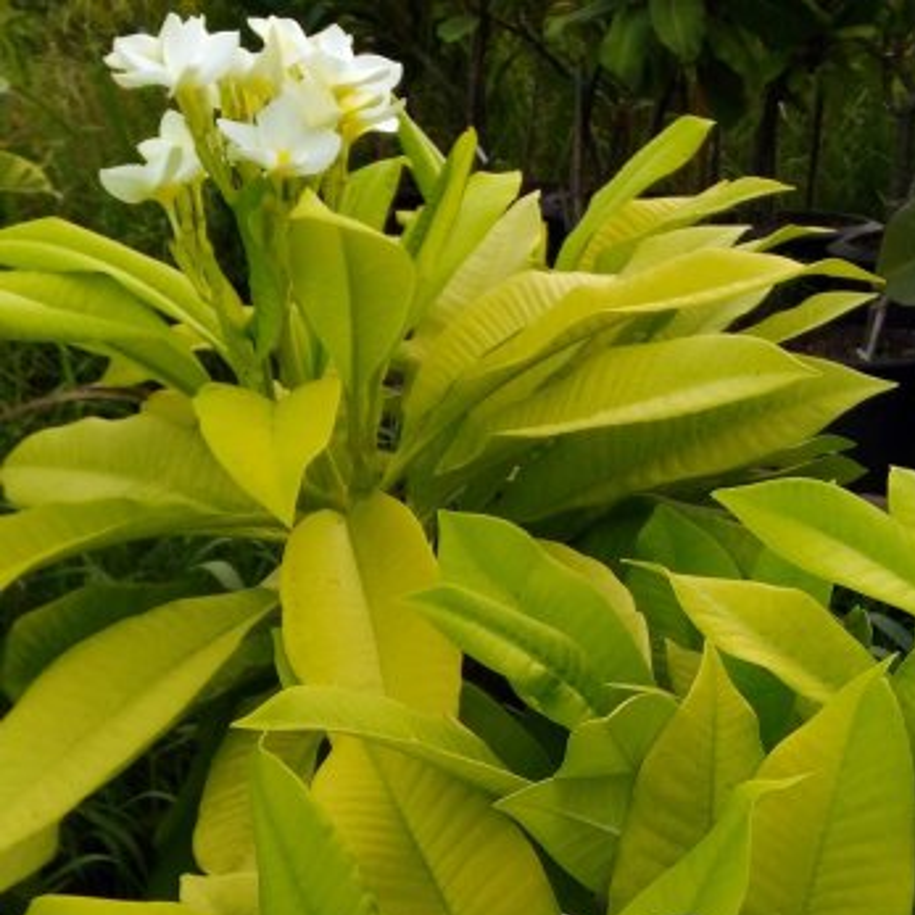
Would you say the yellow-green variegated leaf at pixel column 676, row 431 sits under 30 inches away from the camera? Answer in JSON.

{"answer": false}

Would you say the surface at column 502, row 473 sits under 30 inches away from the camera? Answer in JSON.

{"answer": false}

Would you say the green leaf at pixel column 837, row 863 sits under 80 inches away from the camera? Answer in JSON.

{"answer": true}

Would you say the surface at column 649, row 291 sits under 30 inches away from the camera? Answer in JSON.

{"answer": false}

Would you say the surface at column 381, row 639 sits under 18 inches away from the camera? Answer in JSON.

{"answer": false}

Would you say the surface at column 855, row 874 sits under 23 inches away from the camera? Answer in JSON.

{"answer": false}

